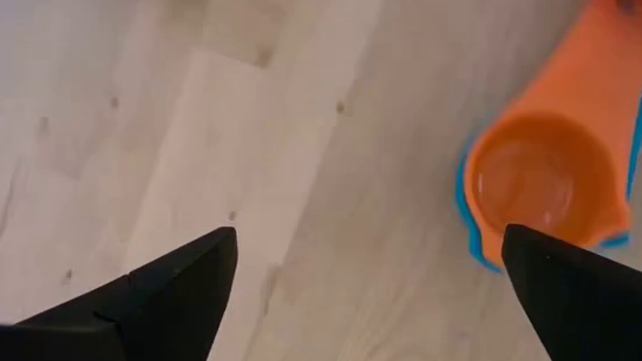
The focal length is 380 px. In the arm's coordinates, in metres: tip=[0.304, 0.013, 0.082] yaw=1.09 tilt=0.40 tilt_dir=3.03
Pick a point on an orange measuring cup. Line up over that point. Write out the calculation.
Orange measuring cup: at (545, 174)
Where the gripper would land: (384, 223)
Offset right in the image ≈ 0.074 m
Offset up in the image ≈ 0.024 m
Image right, in the arm's axes = (cos(yaw), sin(yaw)) = (cos(1.09), sin(1.09)) = (0.462, 0.887)
Image up, in the arm's axes = (-sin(yaw), cos(yaw)) = (-0.887, 0.462)
Move = offset right × image right + offset up × image up = 0.074 × (0.462, 0.887) + 0.024 × (-0.887, 0.462) = (0.013, 0.077) m
New position = tip + move = (0.304, 0.013) + (0.013, 0.077) = (0.317, 0.090) m
Distance to move = √(0.013² + 0.077²) = 0.078 m
Already lined up (within 0.02 m)? 0.078 ≥ 0.02, so no
